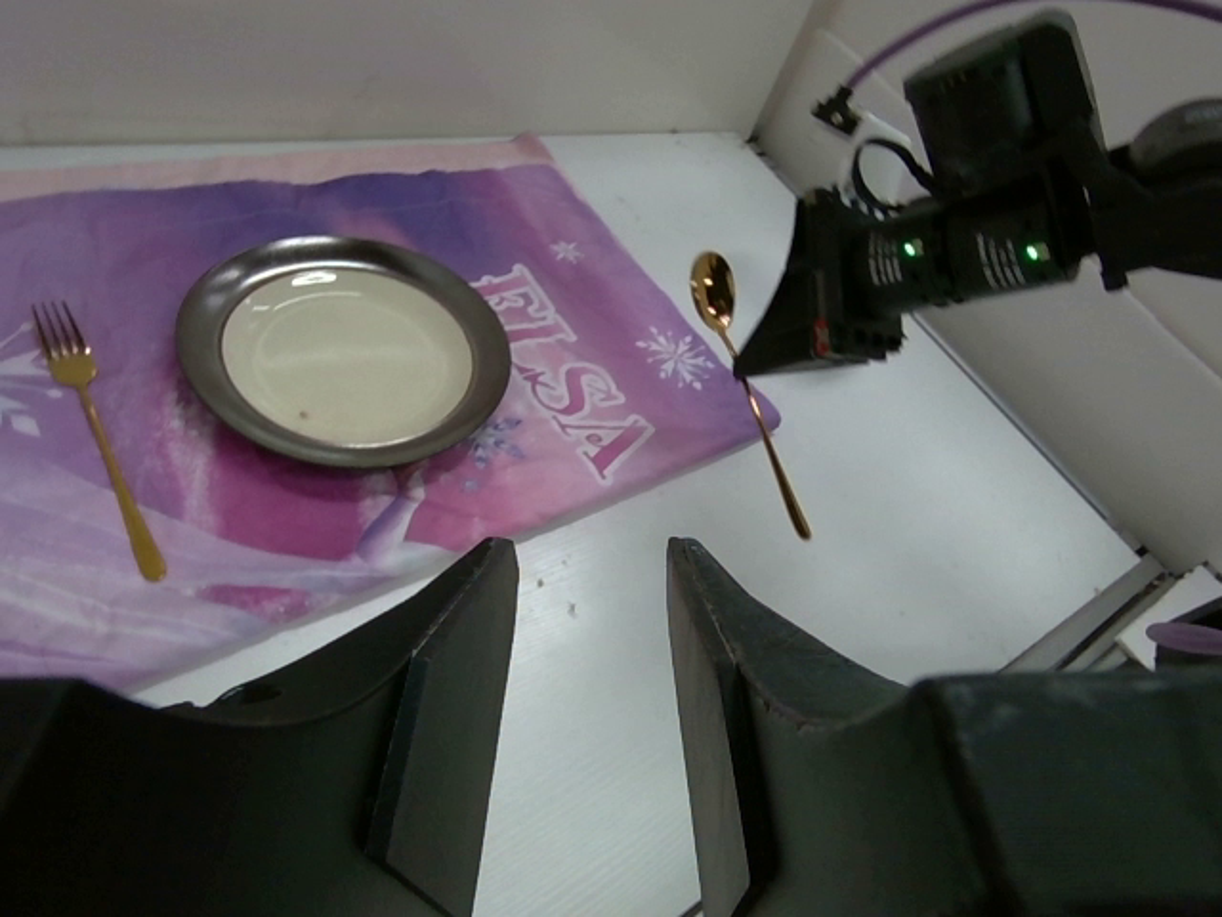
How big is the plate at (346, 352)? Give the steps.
Actual span ≈ 21.8 cm
Opposite edges: (178, 352), (508, 352)
Apparent span = 508 - 178 = 330 px
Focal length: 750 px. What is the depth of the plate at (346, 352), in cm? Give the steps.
Distance from the camera = focal length * actual span / apparent span = 750 * 21.8 / 330 = 49.5 cm
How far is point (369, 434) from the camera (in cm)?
50.5
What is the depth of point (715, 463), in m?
0.608
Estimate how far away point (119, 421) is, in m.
0.453
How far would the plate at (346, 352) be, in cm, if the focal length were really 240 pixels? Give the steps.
Distance from the camera = focal length * actual span / apparent span = 240 * 21.8 / 330 = 15.9 cm
